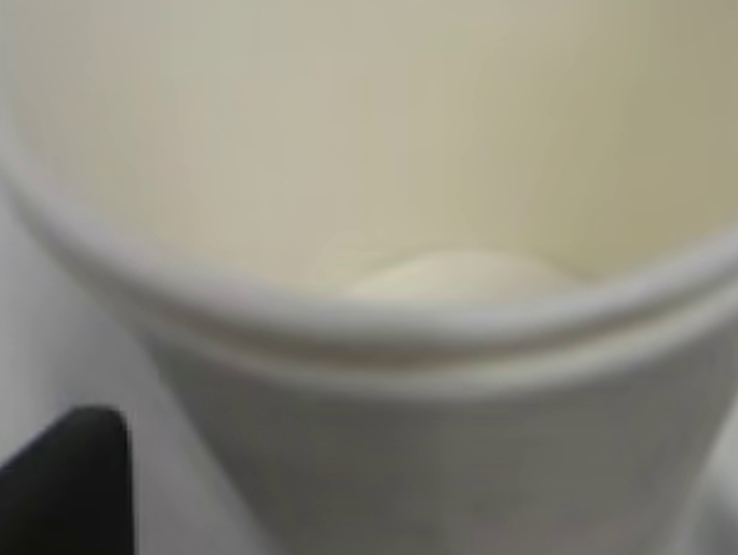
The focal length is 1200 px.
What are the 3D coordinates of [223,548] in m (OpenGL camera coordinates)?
(-0.016, -0.031, -0.145)

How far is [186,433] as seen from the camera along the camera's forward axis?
155mm

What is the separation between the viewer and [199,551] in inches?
5.72

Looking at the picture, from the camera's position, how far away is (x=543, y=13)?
0.133 metres

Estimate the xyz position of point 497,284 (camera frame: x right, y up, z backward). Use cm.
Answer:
(1.8, -0.1, -16.4)

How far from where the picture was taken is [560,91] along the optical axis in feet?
0.463

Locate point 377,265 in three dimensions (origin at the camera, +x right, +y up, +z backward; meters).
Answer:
(0.001, 0.002, -0.166)

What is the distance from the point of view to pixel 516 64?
0.140 meters

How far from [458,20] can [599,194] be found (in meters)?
0.033

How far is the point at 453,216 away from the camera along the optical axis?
0.540 ft

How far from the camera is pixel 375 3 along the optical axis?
0.429ft

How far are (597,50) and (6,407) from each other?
8.7 cm

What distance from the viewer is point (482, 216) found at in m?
0.164

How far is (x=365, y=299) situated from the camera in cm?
16.5
